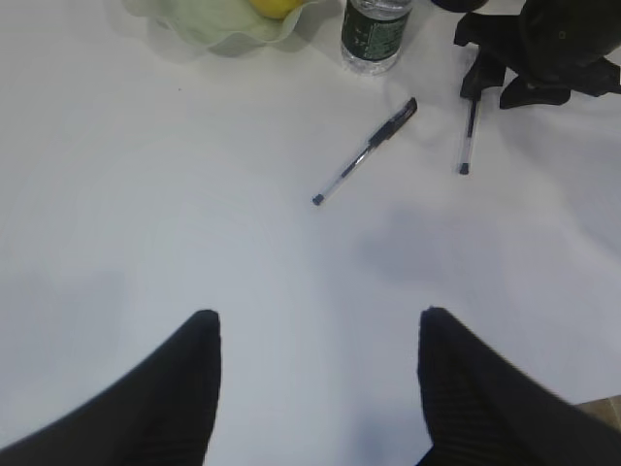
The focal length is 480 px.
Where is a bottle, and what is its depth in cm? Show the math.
Pixel: (374, 23)
Edges: (342, 37), (402, 37)
Size in pixels = 402 − 342 = 60 px
True size ≈ 5.7 cm
Distance from the camera = focal length × true size ÷ size in pixels = 480 × 5.7 ÷ 60 = 45.6 cm
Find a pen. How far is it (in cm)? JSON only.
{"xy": [393, 125], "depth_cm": 46.7}
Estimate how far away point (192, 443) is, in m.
0.098
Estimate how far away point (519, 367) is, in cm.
40.4
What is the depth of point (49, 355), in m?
0.387
